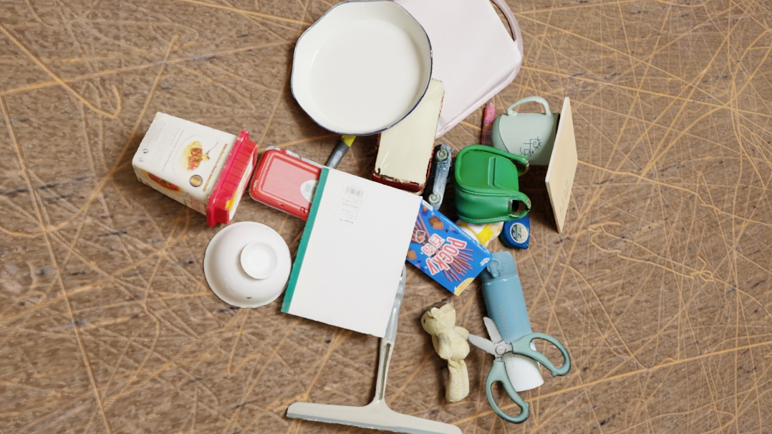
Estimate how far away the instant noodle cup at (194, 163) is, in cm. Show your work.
Edges: (141, 141), (246, 186)
True size across the line of sight ≈ 14.5 cm
Size in the image = √((246 - 141)² + (186 - 141)²) = 114 px
Focal length ≈ 660 px
Depth = focal length × true size / size in the image = 660 × 14.5 / 114 = 83.9 cm
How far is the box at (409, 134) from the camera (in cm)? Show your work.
Edges: (432, 79), (409, 191)
True size across the line of sight ≈ 17.1 cm
Size in the image = √((432 - 409)² + (191 - 79)²) = 114 px
Depth = focal length × true size / size in the image = 660 × 17.1 / 114 = 99.0 cm
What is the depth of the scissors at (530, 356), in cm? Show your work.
Edges: (486, 317), (553, 376)
True size across the line of sight ≈ 13.5 cm
Size in the image = √((553 - 486)² + (376 - 317)²) = 89 px
Depth = focal length × true size / size in the image = 660 × 13.5 / 89 = 100.1 cm
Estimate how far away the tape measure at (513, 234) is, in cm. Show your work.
Edges: (524, 216), (524, 249)
True size across the line of sight ≈ 5.5 cm
Size in the image = 249 - 216 = 33 px
Depth = focal length × true size / size in the image = 660 × 5.5 / 33 = 110.0 cm
